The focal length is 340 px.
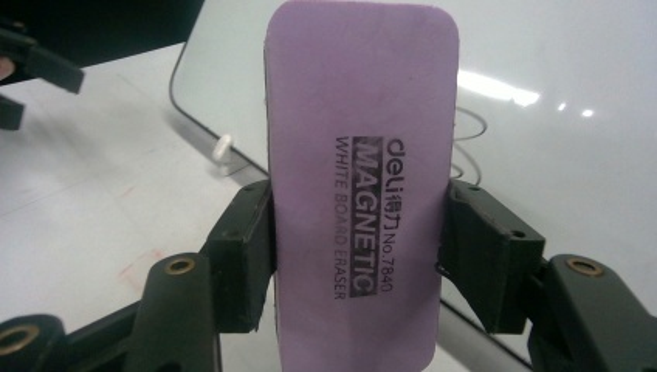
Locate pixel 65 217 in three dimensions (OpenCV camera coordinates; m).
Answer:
(-0.199, 0.024, 0.253)

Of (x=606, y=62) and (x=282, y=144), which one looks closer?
(x=282, y=144)

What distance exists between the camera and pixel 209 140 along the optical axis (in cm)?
33.2

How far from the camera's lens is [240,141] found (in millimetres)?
271

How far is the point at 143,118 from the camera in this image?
1.185 ft

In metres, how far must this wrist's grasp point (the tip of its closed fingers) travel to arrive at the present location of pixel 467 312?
0.100

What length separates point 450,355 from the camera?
0.181m

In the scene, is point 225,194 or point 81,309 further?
point 225,194

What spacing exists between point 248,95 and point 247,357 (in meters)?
0.191

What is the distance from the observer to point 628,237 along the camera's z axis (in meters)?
0.139

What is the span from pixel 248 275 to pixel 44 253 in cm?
24.0

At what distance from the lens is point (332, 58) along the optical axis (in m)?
0.079

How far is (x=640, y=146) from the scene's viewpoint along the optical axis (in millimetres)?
141

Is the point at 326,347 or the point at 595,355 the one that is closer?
the point at 595,355

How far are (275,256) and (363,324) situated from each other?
30mm

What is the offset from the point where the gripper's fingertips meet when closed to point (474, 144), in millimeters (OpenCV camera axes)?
(68, -28, 64)

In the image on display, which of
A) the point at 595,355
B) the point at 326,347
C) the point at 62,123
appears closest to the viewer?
the point at 595,355

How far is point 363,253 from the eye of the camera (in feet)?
0.288

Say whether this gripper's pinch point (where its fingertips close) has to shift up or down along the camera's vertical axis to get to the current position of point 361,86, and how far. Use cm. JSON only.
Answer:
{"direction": "up", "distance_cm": 3.0}

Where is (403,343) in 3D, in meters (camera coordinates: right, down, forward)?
(0.021, 0.044, 0.093)

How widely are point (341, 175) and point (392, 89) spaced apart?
2.4 centimetres

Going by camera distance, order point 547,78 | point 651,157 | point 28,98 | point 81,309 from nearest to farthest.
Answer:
point 651,157 < point 547,78 < point 81,309 < point 28,98

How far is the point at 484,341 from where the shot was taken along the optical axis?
0.612 ft

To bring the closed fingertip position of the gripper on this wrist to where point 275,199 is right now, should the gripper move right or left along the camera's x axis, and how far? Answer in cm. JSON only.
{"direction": "left", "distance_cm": 2.2}

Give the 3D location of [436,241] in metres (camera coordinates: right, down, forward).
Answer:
(0.029, 0.015, 0.091)

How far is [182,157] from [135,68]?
0.230 metres

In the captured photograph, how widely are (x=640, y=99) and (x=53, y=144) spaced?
436 mm
